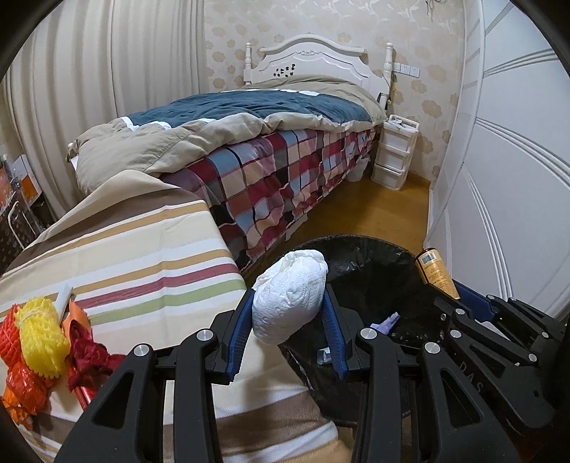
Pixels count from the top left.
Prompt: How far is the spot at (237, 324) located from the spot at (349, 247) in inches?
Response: 10.7

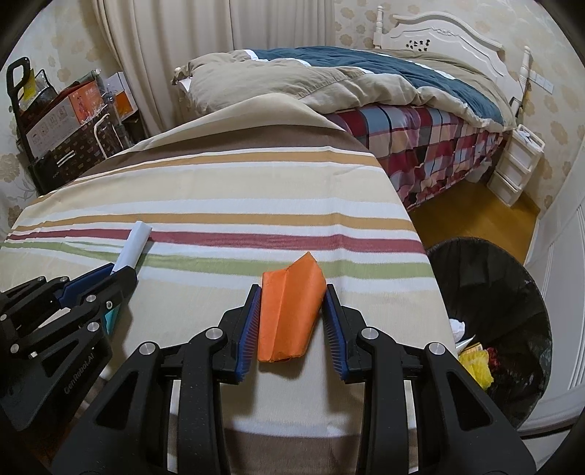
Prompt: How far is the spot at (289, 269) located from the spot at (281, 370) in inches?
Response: 2.1

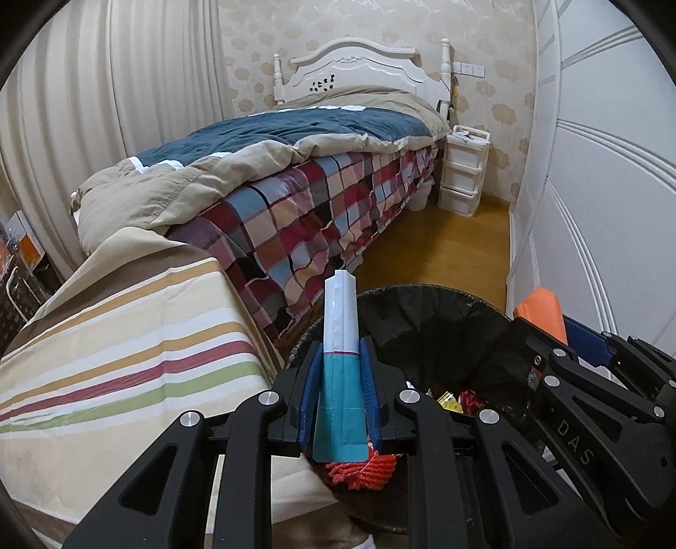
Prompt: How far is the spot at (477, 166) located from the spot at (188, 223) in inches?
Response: 63.5

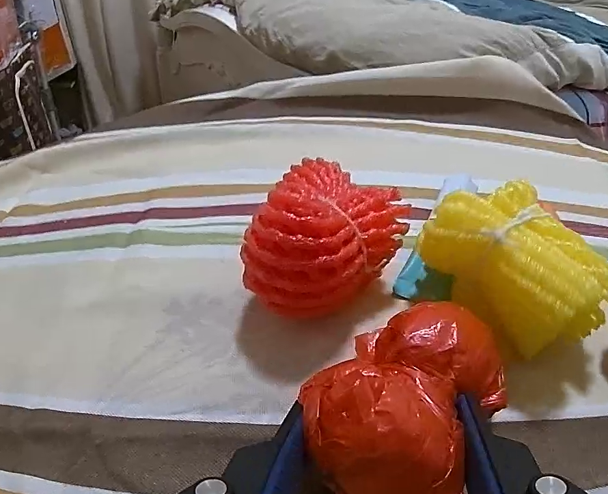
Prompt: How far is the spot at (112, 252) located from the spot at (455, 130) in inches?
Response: 9.7

